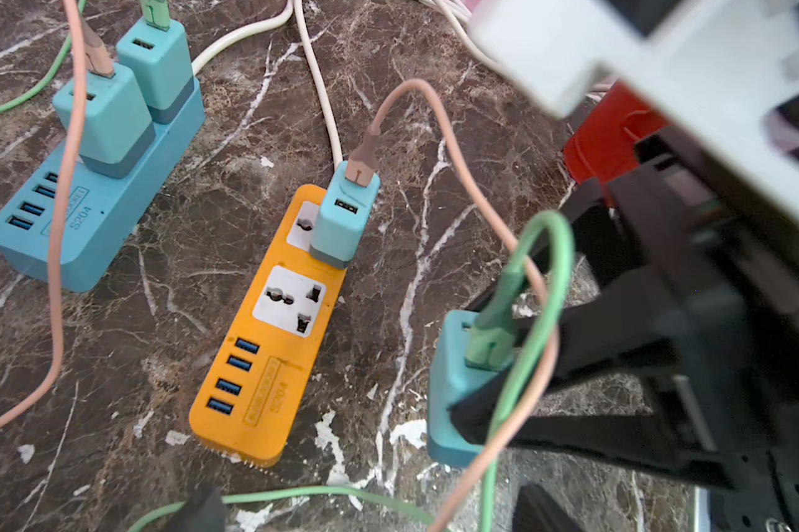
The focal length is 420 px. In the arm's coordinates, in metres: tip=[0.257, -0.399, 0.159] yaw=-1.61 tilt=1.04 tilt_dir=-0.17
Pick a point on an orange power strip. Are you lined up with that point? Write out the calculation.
Orange power strip: pixel (252, 390)
Where the gripper would land if it went straight down: (306, 525)
Offset right in the picture ≈ -0.035 m
Offset up in the picture ≈ 0.055 m
Picture right, in the arm's axes = (cos(yaw), sin(yaw)) = (cos(-1.61), sin(-1.61)) = (-0.039, -0.999)
Picture up, in the arm's axes = (-sin(yaw), cos(yaw)) = (0.999, -0.039)
Move = offset right · picture right + offset up · picture up = -0.035 · (-0.039, -0.999) + 0.055 · (0.999, -0.039) = (0.056, 0.033) m
Goal = tip + move = (0.257, -0.399) + (0.056, 0.033) = (0.313, -0.366) m
Distance to move = √(0.056² + 0.033²) = 0.065 m
Lined up (within 0.02 m)? 0.065 ≥ 0.02, so no
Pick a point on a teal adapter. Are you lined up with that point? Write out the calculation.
Teal adapter: pixel (347, 203)
Where the gripper would land if it went straight down: (306, 525)
Offset right in the picture ≈ 0.003 m
Offset up in the picture ≈ 0.138 m
Picture right, in the arm's axes = (cos(yaw), sin(yaw)) = (cos(-1.61), sin(-1.61)) = (-0.039, -0.999)
Picture up, in the arm's axes = (-sin(yaw), cos(yaw)) = (0.999, -0.039)
Move = offset right · picture right + offset up · picture up = 0.003 · (-0.039, -0.999) + 0.138 · (0.999, -0.039) = (0.138, -0.008) m
Goal = tip + move = (0.257, -0.399) + (0.138, -0.008) = (0.395, -0.407) m
Distance to move = √(0.138² + (-0.008)²) = 0.138 m
Lined up (within 0.02 m)? 0.138 ≥ 0.02, so no
